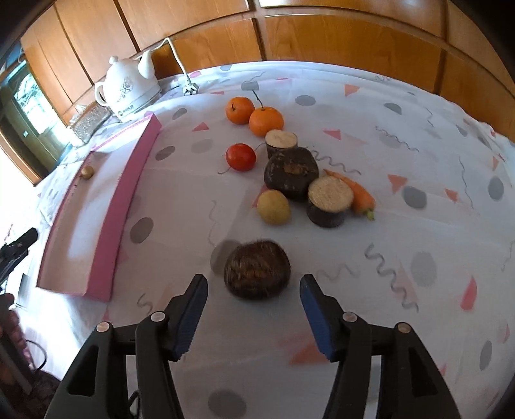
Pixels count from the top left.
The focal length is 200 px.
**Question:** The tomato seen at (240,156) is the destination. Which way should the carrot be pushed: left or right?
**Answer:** Left.

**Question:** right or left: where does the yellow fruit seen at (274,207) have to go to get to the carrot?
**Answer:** Right.

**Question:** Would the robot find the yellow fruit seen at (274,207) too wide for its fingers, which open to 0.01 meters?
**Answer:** Yes.

